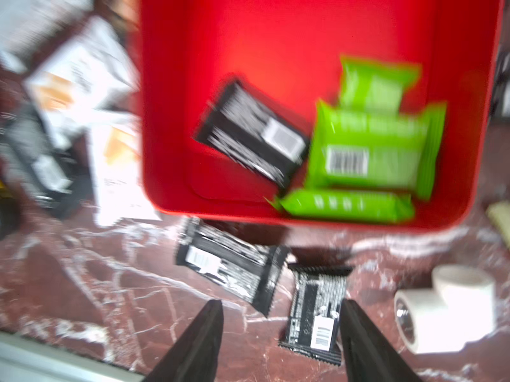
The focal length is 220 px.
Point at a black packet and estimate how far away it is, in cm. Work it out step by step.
Position in the image: (313, 314)
Edge pixels: (309, 357), (320, 265)
Size in pixels = sqrt((320 - 309)**2 + (357 - 265)**2) = 93 px
Actual size ~ 7.4 cm
Depth = focal length * actual size / size in pixels = 220 * 7.4 / 93 = 17.5 cm
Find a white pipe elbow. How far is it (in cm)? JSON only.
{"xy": [443, 307], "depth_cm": 14.9}
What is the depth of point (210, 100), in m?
0.172
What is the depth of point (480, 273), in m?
0.156
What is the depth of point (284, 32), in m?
0.162
